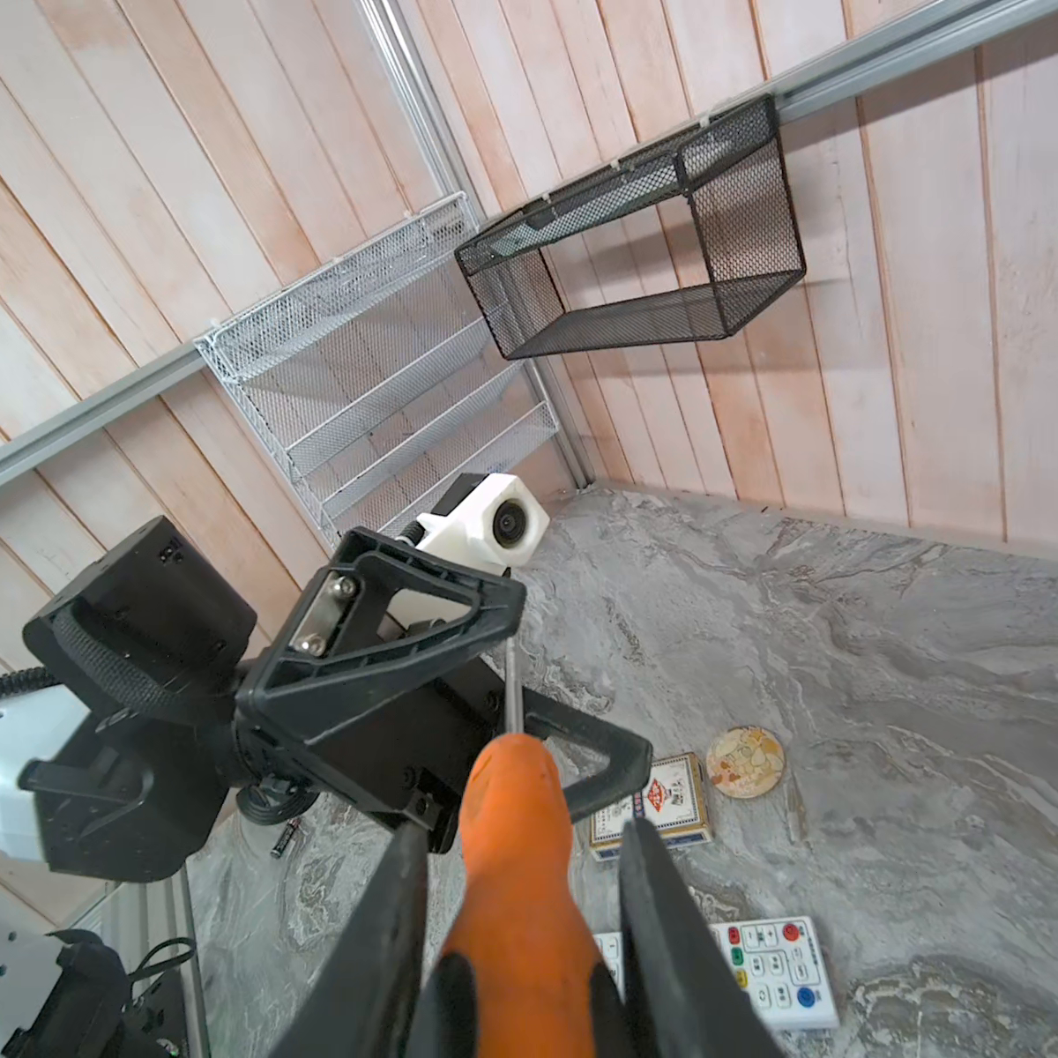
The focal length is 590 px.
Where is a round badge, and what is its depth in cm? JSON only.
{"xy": [744, 755], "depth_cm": 45.3}
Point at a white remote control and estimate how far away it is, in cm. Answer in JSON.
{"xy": [768, 949], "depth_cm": 34.2}
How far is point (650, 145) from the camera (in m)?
0.564
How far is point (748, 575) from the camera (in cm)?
61.5
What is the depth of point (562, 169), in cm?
68.5
